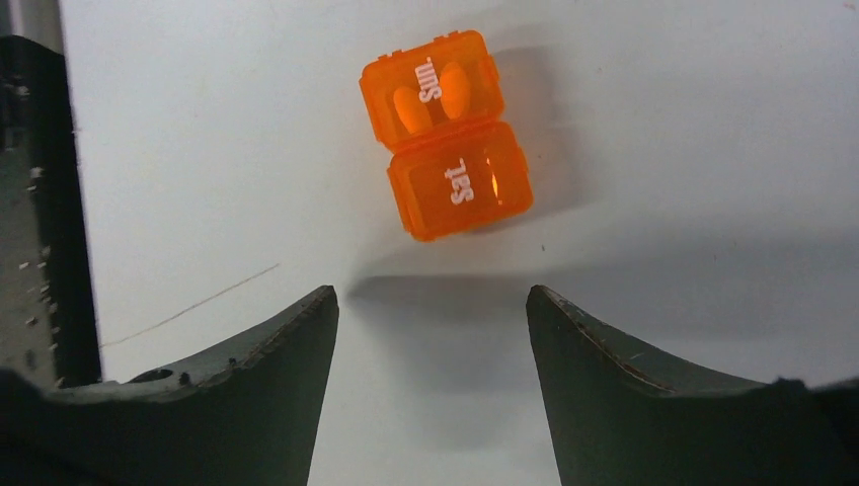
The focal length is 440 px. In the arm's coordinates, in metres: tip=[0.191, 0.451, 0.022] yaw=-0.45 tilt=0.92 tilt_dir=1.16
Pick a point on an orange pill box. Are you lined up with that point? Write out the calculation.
Orange pill box: at (457, 171)
Going straight down, the gripper lands at: (432, 293)
Error right in the picture ≈ 0.009 m
Error up in the picture ≈ 0.037 m
Picture right, in the arm's axes = (cos(yaw), sin(yaw)) = (cos(-0.45), sin(-0.45)) = (0.900, -0.435)
Picture up, in the arm's axes = (-sin(yaw), cos(yaw)) = (0.435, 0.900)
Move = error right · picture right + error up · picture up = 0.009 · (0.900, -0.435) + 0.037 · (0.435, 0.900) = (0.024, 0.029) m
Goal = tip + move = (0.191, 0.451) + (0.024, 0.029) = (0.215, 0.480) m
Distance to move = √(0.024² + 0.029²) = 0.038 m
Lined up (within 0.02 m)? 0.038 ≥ 0.02, so no
